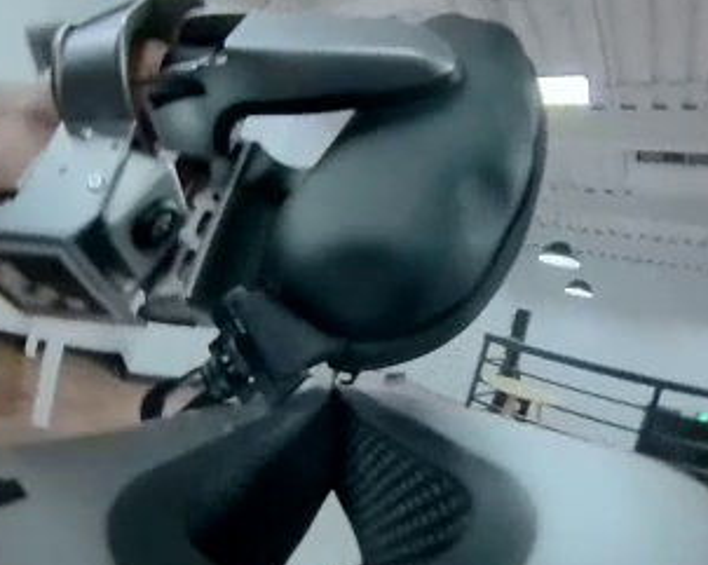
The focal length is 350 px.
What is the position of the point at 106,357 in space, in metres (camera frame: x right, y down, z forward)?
(-1.726, 0.604, 2.232)

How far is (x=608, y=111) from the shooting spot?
237.2 centimetres

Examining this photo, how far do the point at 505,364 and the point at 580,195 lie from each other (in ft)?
7.81

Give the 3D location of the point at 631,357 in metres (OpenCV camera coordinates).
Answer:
(4.254, 1.341, 4.827)

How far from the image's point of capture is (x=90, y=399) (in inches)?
74.89

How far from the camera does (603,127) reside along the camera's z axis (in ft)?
7.88

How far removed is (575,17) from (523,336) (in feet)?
10.81

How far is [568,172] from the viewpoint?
3752 mm

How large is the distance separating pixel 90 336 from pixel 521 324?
13.569 feet

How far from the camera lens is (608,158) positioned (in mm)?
3116

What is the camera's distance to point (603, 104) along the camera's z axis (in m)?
2.34

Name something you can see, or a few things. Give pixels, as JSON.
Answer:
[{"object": "case", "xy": [399, 181]}]

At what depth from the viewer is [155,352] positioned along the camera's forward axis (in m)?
2.27

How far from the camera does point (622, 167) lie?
10.461 feet
